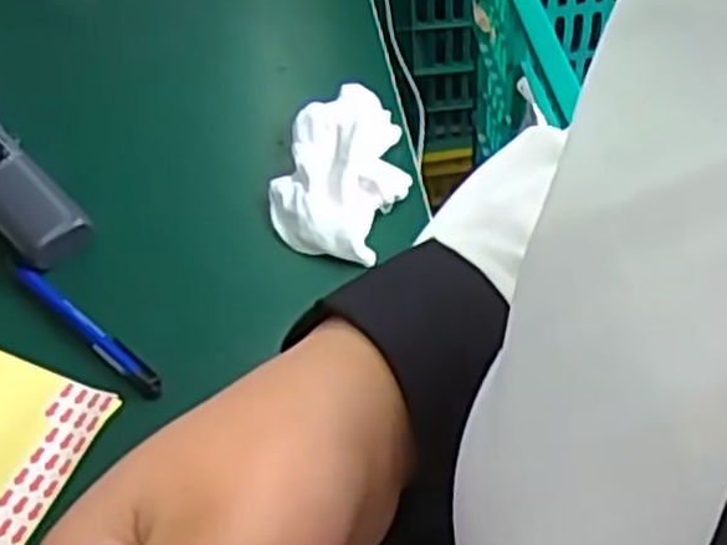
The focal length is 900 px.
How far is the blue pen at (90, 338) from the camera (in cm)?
50.8
